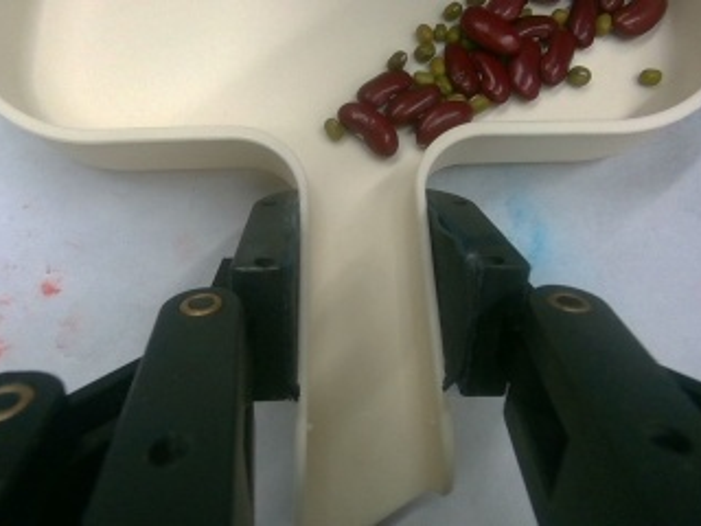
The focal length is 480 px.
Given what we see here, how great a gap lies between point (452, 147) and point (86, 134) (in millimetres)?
70

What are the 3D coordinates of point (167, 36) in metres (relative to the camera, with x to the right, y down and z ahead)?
(-0.046, -0.057, 0.117)

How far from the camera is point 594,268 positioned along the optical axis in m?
0.114

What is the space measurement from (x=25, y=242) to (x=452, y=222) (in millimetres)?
102

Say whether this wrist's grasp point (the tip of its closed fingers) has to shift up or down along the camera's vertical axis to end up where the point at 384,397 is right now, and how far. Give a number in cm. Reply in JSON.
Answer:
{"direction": "down", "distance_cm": 3.2}

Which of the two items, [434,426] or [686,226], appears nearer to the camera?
[434,426]

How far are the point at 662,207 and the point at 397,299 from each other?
0.235 ft

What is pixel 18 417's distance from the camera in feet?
0.154

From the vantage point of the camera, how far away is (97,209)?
116 millimetres

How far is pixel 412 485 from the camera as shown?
3.63 inches

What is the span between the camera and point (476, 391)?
7.5cm

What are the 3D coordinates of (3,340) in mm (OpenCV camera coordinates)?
(-81, 18, 108)

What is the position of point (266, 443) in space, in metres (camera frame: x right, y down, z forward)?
(-0.017, 0.037, 0.096)

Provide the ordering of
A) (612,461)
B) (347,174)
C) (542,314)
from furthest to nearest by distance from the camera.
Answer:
(347,174), (542,314), (612,461)

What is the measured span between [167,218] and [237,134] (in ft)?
0.126

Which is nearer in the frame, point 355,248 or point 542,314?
point 542,314

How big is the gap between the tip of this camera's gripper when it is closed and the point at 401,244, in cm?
1.1

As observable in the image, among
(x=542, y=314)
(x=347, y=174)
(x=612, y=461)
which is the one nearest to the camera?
(x=612, y=461)

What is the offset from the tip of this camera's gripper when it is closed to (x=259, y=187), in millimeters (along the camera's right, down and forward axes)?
(-23, -13, 3)

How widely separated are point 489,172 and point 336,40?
0.051 meters

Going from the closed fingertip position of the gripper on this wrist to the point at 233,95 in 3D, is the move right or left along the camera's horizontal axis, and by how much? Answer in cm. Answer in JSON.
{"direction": "left", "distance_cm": 2.9}

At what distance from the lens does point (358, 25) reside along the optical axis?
12.1 centimetres

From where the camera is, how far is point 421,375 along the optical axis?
3.82 inches

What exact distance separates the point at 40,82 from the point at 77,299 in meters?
0.052

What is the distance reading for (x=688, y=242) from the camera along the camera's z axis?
11.6 centimetres

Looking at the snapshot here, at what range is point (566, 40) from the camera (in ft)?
0.371

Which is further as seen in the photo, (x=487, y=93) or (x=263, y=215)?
(x=487, y=93)
